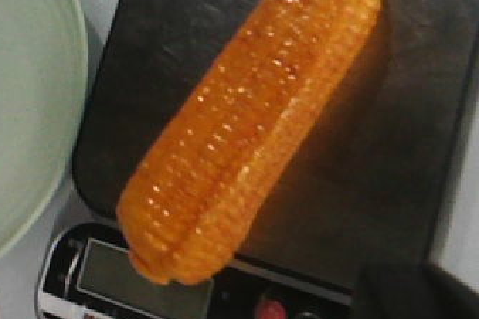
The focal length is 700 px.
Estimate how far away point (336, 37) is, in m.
0.224
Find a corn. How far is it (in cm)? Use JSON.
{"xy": [192, 202], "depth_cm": 22.3}
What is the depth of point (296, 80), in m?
0.222
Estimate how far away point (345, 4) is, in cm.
22.3
